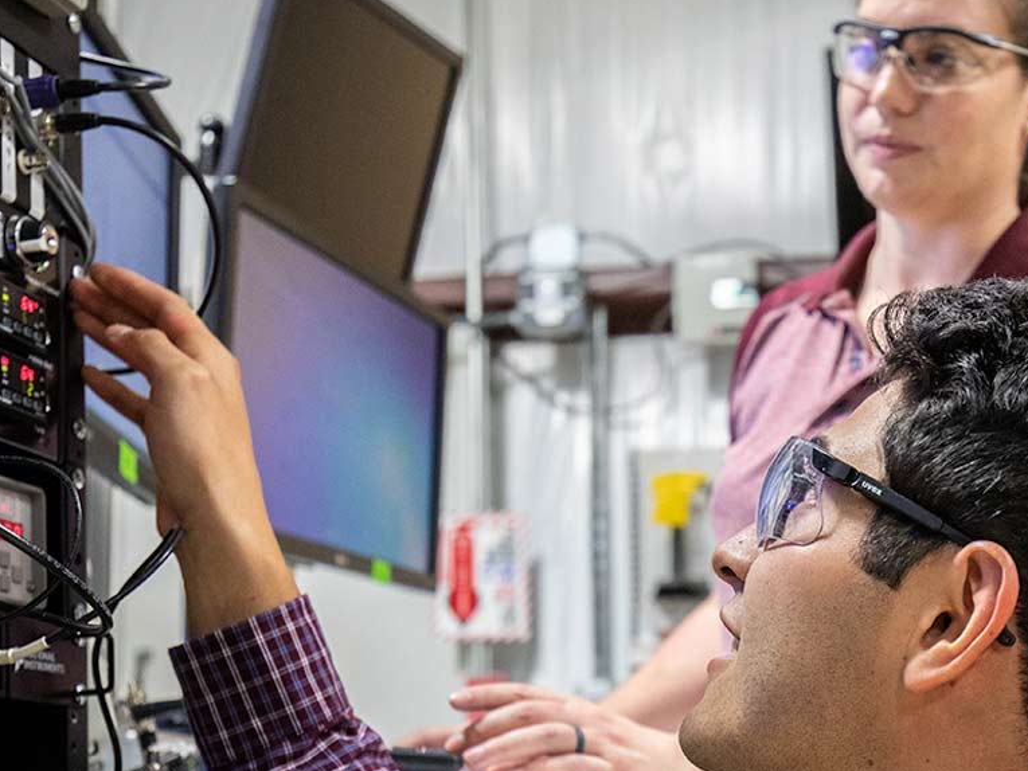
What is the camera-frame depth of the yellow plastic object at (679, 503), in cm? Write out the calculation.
Opposite edges: (679, 470), (679, 529)
Actual span across the view: about 11.9 cm
Span in pixels = 529 - 470 = 59 px
Focal length: about 1630 px
Depth = focal length * actual span / span in pixels = 1630 * 11.9 / 59 = 328.8 cm
